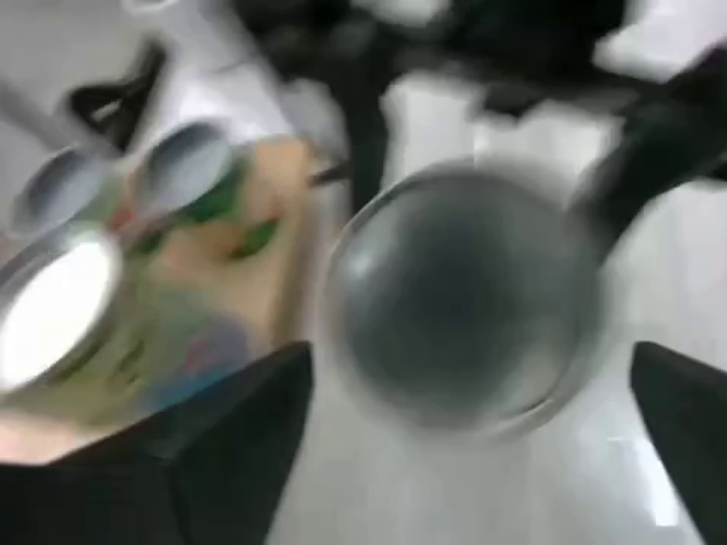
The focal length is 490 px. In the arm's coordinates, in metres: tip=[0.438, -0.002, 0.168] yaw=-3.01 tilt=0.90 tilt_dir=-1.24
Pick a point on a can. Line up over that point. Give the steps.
Can: at (94, 345)
Spot straight below the gripper: (483, 378)
Gap right in the picture ≈ -0.145 m
Gap up in the picture ≈ 0.030 m
Picture right, in the arm's axes = (cos(yaw), sin(yaw)) = (cos(-3.01), sin(-3.01)) = (-0.991, -0.131)
Picture up, in the arm's axes = (-sin(yaw), cos(yaw)) = (0.131, -0.991)
Move = gap right × picture right + gap up × picture up = -0.145 × (-0.991, -0.131) + 0.030 × (0.131, -0.991) = (0.148, -0.011) m
New position = tip + move = (0.438, -0.002) + (0.148, -0.011) = (0.586, -0.013) m
Length of the move = √(0.148² + (-0.011)²) = 0.148 m
Lined up before the move (within 0.02 m)? 0.148 ≥ 0.02, so no
